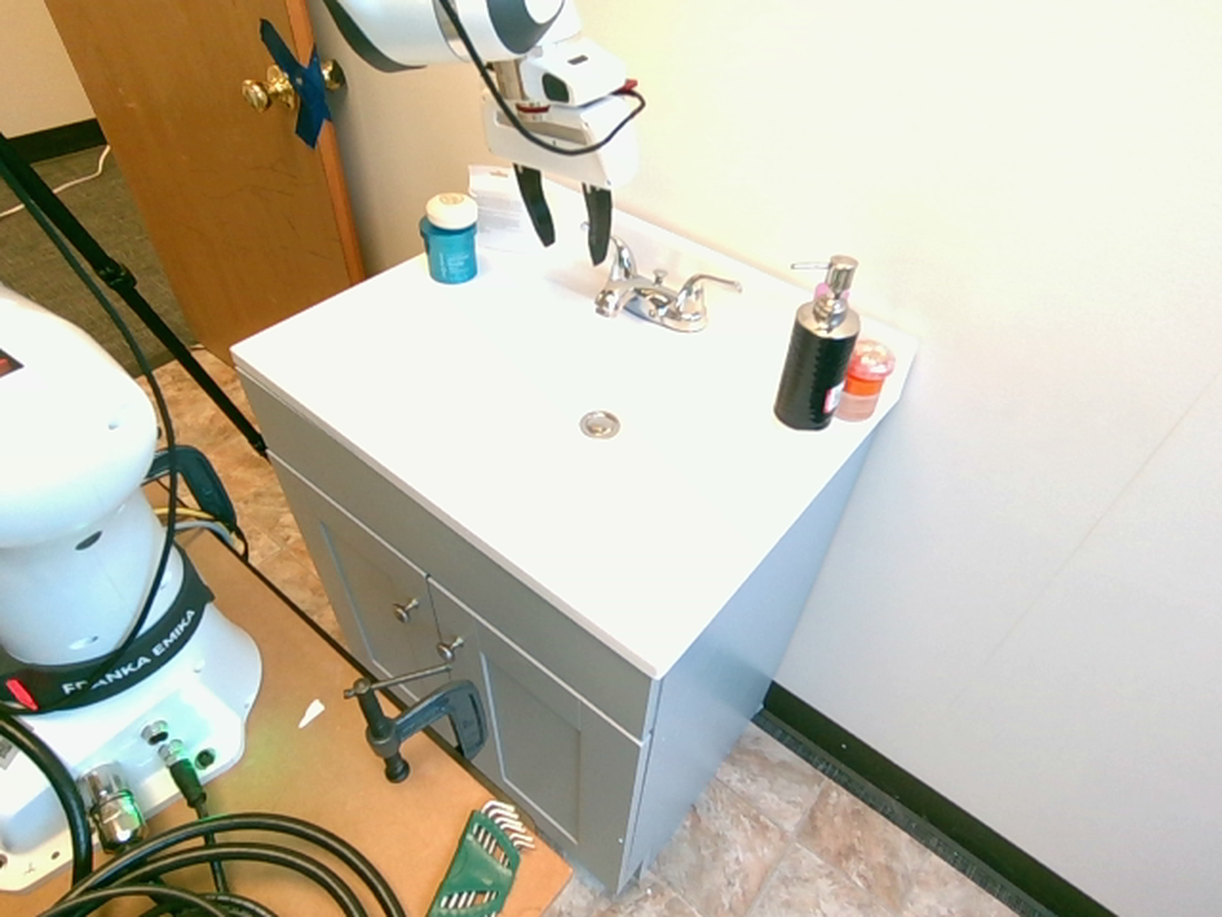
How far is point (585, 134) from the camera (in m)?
0.69
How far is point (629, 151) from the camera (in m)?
0.69
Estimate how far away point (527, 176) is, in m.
0.80
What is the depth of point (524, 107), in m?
0.71
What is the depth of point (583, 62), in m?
0.66
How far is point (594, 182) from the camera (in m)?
0.72
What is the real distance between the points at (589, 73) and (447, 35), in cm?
12.8
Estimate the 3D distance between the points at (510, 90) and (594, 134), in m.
0.09
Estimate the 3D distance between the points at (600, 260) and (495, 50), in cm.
24.7
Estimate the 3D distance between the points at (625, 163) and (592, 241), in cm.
10.2
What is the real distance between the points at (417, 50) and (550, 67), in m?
0.12
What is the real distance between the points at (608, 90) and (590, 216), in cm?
12.6
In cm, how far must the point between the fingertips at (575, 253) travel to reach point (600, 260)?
4.8
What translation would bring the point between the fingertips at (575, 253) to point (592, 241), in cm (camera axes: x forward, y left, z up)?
-5.3, -2.0, -0.3
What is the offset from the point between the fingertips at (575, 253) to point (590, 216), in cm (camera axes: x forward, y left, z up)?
-7.4, -1.9, 1.6
